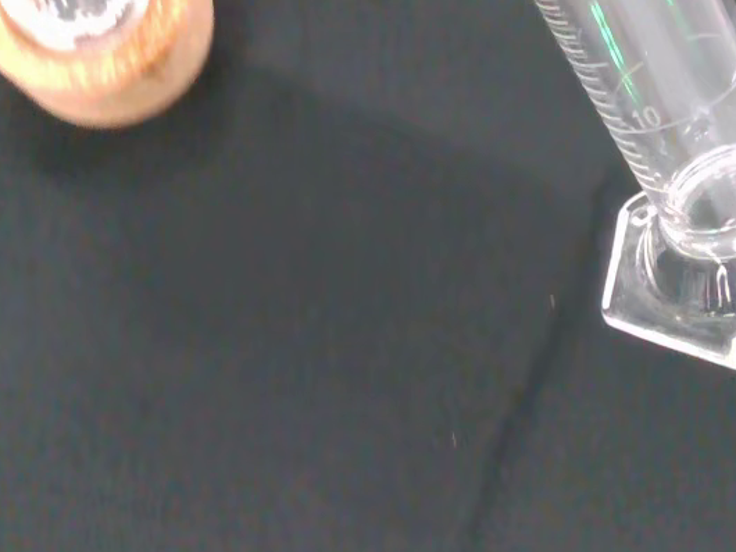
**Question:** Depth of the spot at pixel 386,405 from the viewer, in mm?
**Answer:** 295 millimeters

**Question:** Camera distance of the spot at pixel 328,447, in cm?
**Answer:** 29.3 centimeters

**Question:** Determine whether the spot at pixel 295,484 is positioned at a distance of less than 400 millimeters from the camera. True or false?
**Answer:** True

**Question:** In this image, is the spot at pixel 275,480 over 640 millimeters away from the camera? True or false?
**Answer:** False

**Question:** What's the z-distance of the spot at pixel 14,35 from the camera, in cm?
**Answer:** 27.8 centimeters

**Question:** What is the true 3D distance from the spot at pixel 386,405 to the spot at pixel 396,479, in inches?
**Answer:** 1.0 inches

